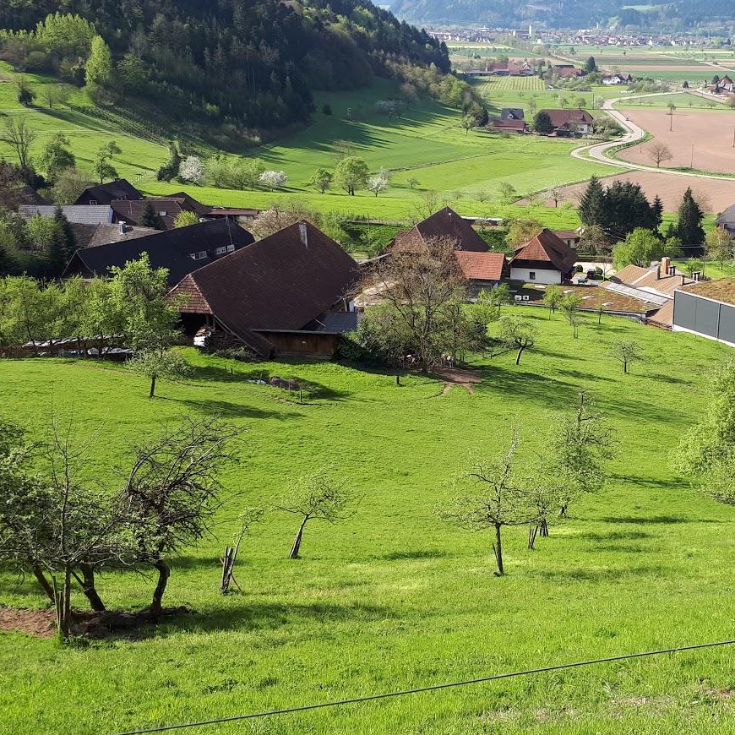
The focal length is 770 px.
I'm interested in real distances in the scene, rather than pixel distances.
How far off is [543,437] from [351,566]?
18185 mm

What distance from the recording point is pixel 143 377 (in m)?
44.8

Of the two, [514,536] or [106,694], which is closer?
[106,694]

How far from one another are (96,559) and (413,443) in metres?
23.1

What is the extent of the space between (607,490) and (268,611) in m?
19.8

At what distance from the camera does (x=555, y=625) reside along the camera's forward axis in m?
16.9

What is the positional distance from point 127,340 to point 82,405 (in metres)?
11.0

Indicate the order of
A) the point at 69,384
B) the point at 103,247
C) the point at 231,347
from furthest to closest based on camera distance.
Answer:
1. the point at 103,247
2. the point at 231,347
3. the point at 69,384

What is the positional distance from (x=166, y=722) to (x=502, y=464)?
48.5ft

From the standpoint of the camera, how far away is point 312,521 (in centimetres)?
2957

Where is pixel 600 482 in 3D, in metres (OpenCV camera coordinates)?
(9.58, 4.75, 31.01)

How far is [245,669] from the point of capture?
50.0 feet

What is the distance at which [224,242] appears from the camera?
79.9m

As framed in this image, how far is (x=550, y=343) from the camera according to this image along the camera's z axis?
205 ft

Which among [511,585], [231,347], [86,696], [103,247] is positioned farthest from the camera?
[103,247]

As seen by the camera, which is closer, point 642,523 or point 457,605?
point 457,605

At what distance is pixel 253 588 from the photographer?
21439mm

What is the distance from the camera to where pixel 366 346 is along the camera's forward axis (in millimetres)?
53324

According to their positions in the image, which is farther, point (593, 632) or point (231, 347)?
point (231, 347)

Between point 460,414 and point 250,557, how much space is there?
70.8ft

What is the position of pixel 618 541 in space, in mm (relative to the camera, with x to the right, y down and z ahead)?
(8829, 6136, 26371)

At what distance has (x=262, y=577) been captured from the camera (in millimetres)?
22578

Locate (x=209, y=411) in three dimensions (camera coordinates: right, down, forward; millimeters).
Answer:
(-7953, 2276, 39693)
